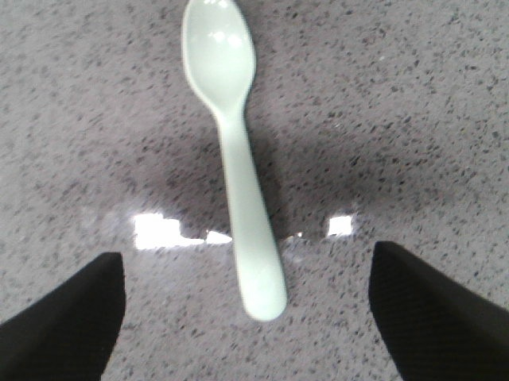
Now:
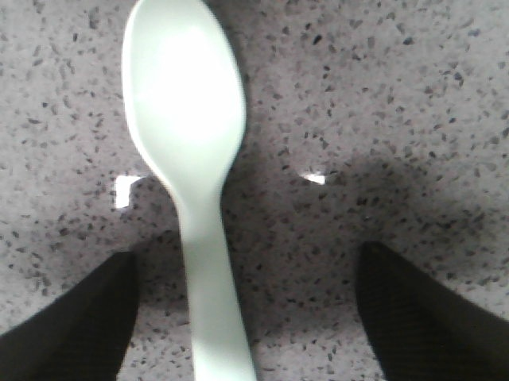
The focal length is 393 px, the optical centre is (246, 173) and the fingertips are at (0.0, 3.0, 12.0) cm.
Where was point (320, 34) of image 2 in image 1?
[296, 12]
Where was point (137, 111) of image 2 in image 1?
[191, 50]
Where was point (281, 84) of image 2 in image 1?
[275, 43]
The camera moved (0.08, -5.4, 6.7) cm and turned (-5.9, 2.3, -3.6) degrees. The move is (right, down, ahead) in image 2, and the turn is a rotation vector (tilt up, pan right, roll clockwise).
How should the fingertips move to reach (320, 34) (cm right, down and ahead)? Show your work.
In image 1: (296, 12)
Lens distortion: small
Corrected for the turn = (296, 12) rotated by (5.9, -2.3, 3.6) degrees = (294, -33)
Shift in y = -33 − 34 = -67 px
Pixels from centre = -33 − 173 = -206 px
Depth = (focal length × move down − pixels from centre × move ahead) ÷ shift = (393 × (-5.4) − (-206) × 6.7) ÷ (-67) = (-2122.2 − (-1380.2)) ÷ (-67) = -742 ÷ (-67) = 11.1 cm
Right of the camera = (x − centre x) × depth ÷ focal length = (320 − 246) × 11.1 ÷ 393 = 2.1 cm
Down from the camera = (y − centre y) × depth ÷ focal length = (34 − 173) × 11.1 ÷ 393 = -3.9 cm
From the fingertips = (right, down, depth) − fingertips = (2.1, -3.9, 11.1) − (0.0, 3.0, 12.0) = (2.1, -6.9, -0.9) cm
Would closing now pinch that exact spot? no
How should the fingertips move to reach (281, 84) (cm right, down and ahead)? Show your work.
In image 1: (275, 43)
Lens distortion: small
Corrected for the turn = (275, 43) rotated by (5.9, -2.3, 3.6) degrees = (270, -2)
Shift in y = -2 − 84 = -86 px
Pixels from centre = -2 − 173 = -175 px
Depth = (focal length × move down − pixels from centre × move ahead) ÷ shift = (393 × (-5.4) − (-175) × 6.7) ÷ (-86) = (-2122.2 − (-1172.5)) ÷ (-86) = -949.7 ÷ (-86) = 11.0 cm
Right of the camera = (x − centre x) × depth ÷ focal length = (281 − 246) × 11.0 ÷ 393 = 1.0 cm
Down from the camera = (y − centre y) × depth ÷ focal length = (84 − 173) × 11.0 ÷ 393 = -2.5 cm
From the fingertips = (right, down, depth) − fingertips = (1.0, -2.5, 11.0) − (0.0, 3.0, 12.0) = (1.0, -5.5, -1.0) cm
Would closing now pinch that exact spot? no
